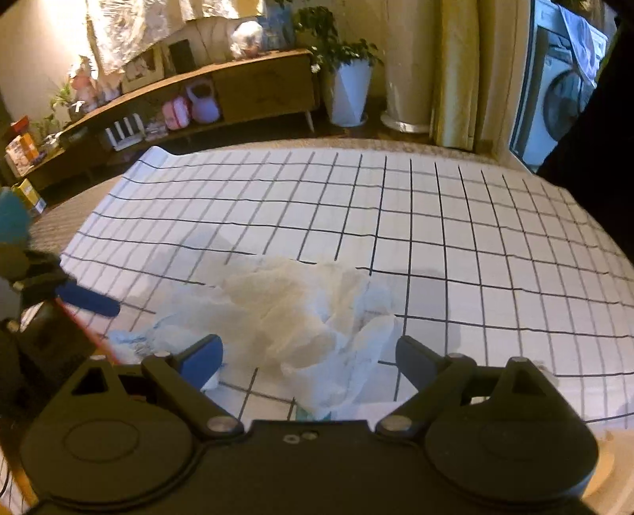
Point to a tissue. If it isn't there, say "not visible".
(285, 309)

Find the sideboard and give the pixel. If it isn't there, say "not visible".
(238, 86)

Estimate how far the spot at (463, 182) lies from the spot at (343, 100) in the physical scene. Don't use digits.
One hundred twenty-eight centimetres

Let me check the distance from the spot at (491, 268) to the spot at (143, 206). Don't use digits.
Fifty centimetres

